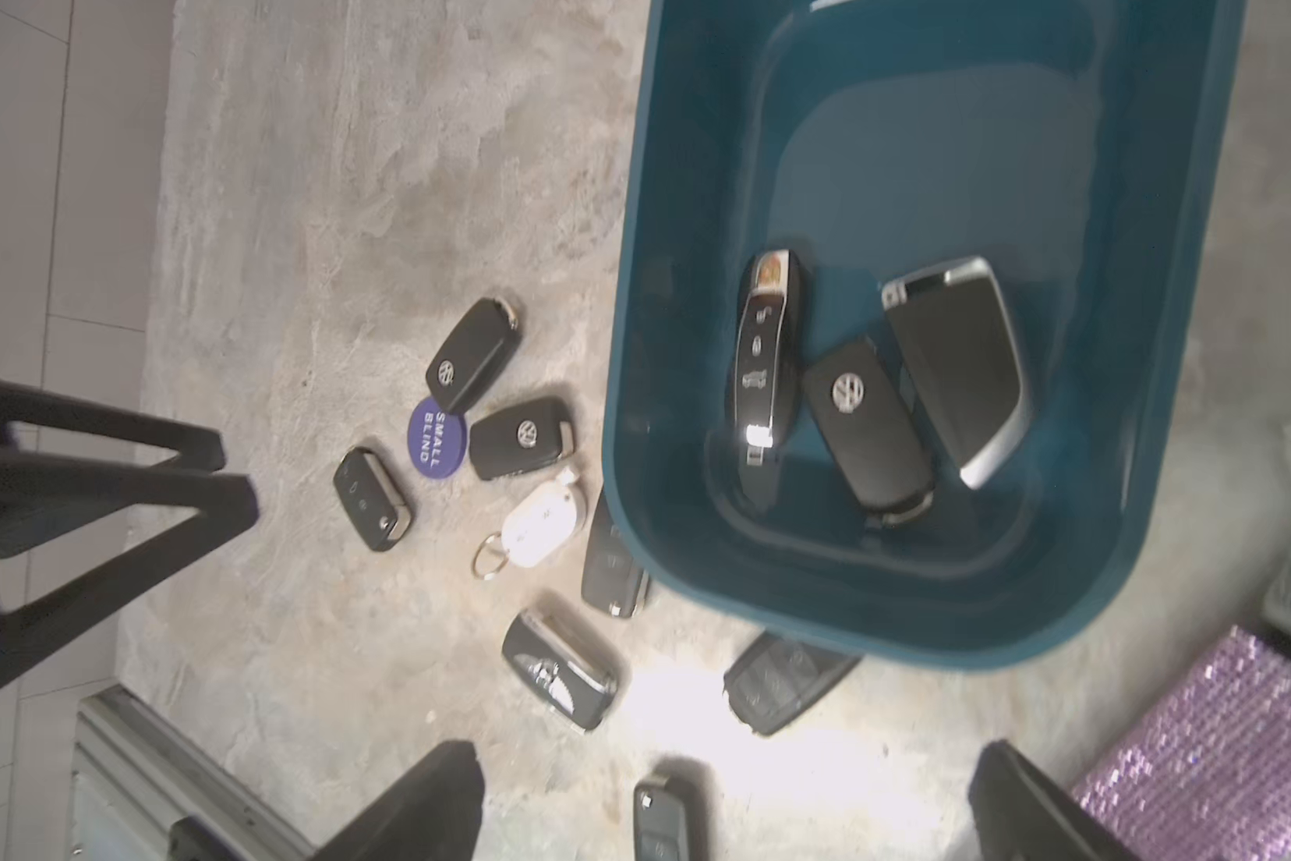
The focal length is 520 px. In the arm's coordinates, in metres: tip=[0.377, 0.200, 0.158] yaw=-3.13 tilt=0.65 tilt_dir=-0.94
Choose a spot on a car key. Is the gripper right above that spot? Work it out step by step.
Car key: pixel (865, 422)
Going straight down, the gripper lands at: (828, 641)
Gap right in the image ≈ 0.006 m
Gap up in the image ≈ 0.070 m
Image right, in the arm's axes = (cos(yaw), sin(yaw)) = (cos(-3.13), sin(-3.13)) = (-1.000, -0.012)
Image up, in the arm's axes = (-sin(yaw), cos(yaw)) = (0.012, -1.000)
Move = gap right × image right + gap up × image up = 0.006 × (-1.000, -0.012) + 0.070 × (0.012, -1.000) = (-0.005, -0.070) m
Goal = tip + move = (0.377, 0.200) + (-0.005, -0.070) = (0.372, 0.130) m
Length of the move = √((-0.005)² + (-0.070)²) = 0.070 m
Lined up (within 0.02 m)? 0.070 ≥ 0.02, so no
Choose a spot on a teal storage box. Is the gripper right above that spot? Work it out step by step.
Teal storage box: pixel (926, 130)
Going straight down, the gripper lands at: (828, 641)
Gap right in the image ≈ 0.030 m
Gap up in the image ≈ 0.183 m
Image right, in the arm's axes = (cos(yaw), sin(yaw)) = (cos(-3.13), sin(-3.13)) = (-1.000, -0.012)
Image up, in the arm's axes = (-sin(yaw), cos(yaw)) = (0.012, -1.000)
Move = gap right × image right + gap up × image up = 0.030 × (-1.000, -0.012) + 0.183 × (0.012, -1.000) = (-0.028, -0.183) m
Goal = tip + move = (0.377, 0.200) + (-0.028, -0.183) = (0.349, 0.017) m
Length of the move = √((-0.028)² + (-0.183)²) = 0.185 m
Lined up (within 0.02 m)? 0.185 ≥ 0.02, so no
